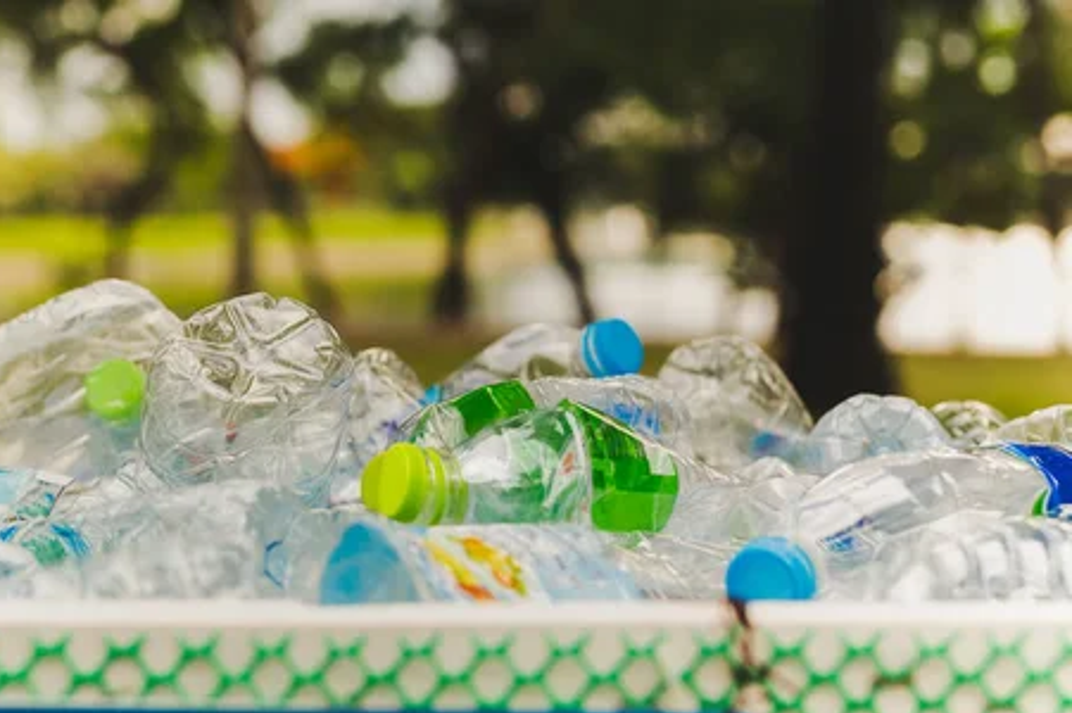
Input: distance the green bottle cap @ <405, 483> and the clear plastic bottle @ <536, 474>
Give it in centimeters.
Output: 8.0
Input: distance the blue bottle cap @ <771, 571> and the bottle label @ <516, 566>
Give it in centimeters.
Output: 9.2
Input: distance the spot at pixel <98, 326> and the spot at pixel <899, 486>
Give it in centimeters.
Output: 41.4
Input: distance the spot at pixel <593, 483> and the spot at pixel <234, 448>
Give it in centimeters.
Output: 15.9
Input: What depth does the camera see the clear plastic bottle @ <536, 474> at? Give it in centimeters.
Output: 90.8
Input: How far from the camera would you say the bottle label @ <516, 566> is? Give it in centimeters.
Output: 79.3
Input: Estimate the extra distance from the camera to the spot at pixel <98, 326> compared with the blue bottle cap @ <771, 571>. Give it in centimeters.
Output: 38.9
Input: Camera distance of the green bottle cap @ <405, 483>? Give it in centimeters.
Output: 84.8
